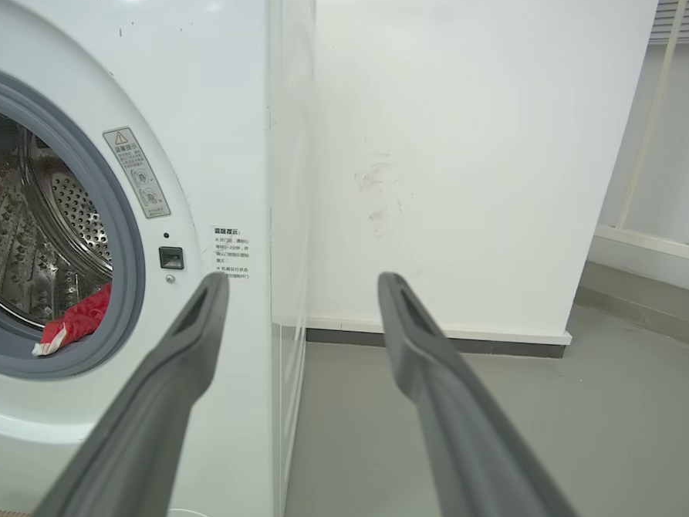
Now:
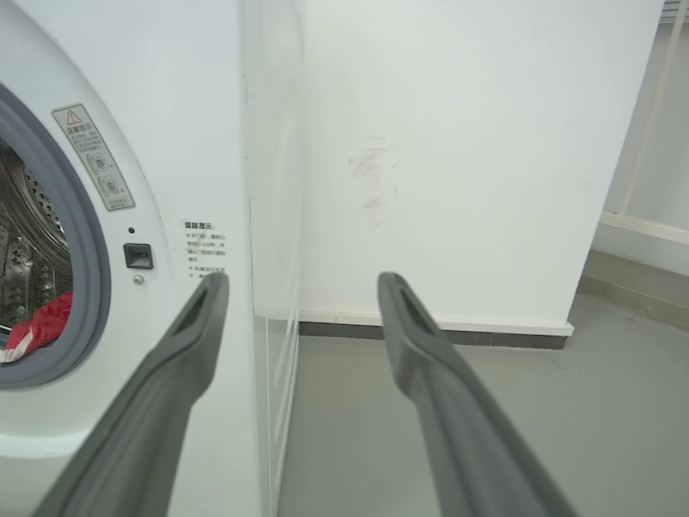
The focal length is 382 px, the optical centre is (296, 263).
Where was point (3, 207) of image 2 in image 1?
[31, 215]
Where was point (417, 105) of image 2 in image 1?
[419, 123]
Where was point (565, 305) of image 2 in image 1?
[562, 314]
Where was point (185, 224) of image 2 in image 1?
[215, 230]
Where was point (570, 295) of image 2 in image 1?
[567, 305]
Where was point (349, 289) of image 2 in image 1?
[354, 297]
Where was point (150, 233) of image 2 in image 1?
[183, 237]
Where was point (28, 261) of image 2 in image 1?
[53, 266]
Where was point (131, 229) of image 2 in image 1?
[166, 234]
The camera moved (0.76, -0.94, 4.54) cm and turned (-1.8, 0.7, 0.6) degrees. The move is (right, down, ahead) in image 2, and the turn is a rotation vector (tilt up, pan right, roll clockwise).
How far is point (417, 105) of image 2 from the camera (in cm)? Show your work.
Same point in image 1: (419, 123)
Lens distortion: small
With the camera's turn undone = (419, 123) rotated by (1.8, -0.7, -0.6) degrees = (414, 109)
Shift in y = 109 - 105 = 4 px, too small to triangulate
Estimated depth ≈ 81.0 cm
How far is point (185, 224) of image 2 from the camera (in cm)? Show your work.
Same point in image 1: (215, 230)
Lens distortion: small
With the camera's turn undone = (215, 230) rotated by (1.8, -0.7, -0.6) degrees = (209, 219)
Shift in x = 209 - 185 = 24 px
Pixels from centre = 209 - 296 = -87 px
Depth = (focal length · move right - pixels from centre · move ahead) / shift = (382 · 0.76 - (-87) · 4.54) / 24 = (290.32 - (-394.98)) / 24 = 685.3 / 24 = 28.6 cm
